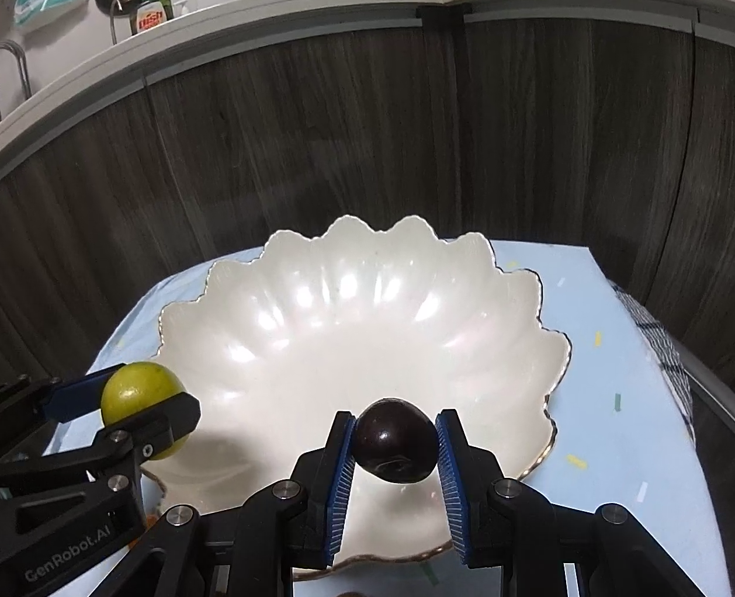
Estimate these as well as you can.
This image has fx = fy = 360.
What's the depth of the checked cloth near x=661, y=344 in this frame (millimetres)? ~229mm.
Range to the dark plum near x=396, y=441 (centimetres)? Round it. ~10cm.
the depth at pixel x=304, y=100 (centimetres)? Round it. ~44cm.
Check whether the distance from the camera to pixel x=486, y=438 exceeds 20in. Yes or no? No.
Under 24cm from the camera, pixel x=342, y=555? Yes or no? Yes.
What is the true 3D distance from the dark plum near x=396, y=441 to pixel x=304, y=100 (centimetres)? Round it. ~48cm.
